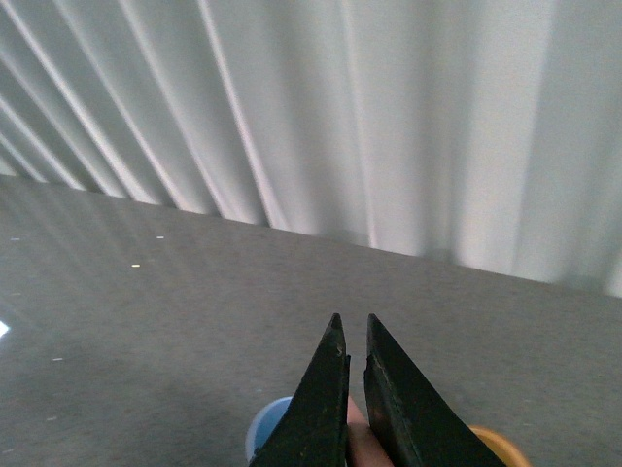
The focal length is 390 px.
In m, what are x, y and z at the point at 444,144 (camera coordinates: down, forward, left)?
(-0.116, 0.477, -0.164)

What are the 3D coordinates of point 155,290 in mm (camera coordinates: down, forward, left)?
(91, 678, 274)

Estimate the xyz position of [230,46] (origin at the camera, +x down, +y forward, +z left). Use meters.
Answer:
(-0.239, 0.478, 0.100)

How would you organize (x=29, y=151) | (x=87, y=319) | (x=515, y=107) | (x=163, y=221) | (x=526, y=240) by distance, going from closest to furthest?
(x=515, y=107) → (x=526, y=240) → (x=87, y=319) → (x=163, y=221) → (x=29, y=151)

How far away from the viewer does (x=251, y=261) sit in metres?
0.683

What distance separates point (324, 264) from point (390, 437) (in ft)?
1.872

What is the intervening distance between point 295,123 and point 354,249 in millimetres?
231

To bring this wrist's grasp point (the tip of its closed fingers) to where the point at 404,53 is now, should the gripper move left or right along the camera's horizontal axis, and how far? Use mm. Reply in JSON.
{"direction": "right", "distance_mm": 88}

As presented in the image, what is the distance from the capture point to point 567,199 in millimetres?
440

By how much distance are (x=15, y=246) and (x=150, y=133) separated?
0.488 metres

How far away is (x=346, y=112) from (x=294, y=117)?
2.97 inches

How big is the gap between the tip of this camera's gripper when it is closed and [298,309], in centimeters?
49.4

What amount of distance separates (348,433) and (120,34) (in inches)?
25.41

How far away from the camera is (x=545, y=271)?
0.527 metres

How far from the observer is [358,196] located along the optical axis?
60.9 centimetres

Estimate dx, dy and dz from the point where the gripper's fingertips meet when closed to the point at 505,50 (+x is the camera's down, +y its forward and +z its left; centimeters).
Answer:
(-19.5, 25.2, -17.0)

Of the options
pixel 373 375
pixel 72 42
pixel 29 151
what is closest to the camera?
pixel 373 375

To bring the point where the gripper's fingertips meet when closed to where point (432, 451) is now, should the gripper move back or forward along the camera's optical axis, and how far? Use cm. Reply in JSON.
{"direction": "back", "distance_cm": 4.2}

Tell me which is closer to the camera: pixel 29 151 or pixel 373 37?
pixel 373 37

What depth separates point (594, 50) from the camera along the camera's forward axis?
1.072 feet

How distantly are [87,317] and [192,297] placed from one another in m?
0.192

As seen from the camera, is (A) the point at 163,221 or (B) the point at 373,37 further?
(A) the point at 163,221

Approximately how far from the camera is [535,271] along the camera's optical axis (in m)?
0.532

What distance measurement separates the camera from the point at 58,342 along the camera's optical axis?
2.078 feet

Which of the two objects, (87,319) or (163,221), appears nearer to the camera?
(87,319)

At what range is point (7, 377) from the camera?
1.982 feet

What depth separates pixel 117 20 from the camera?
1.771ft
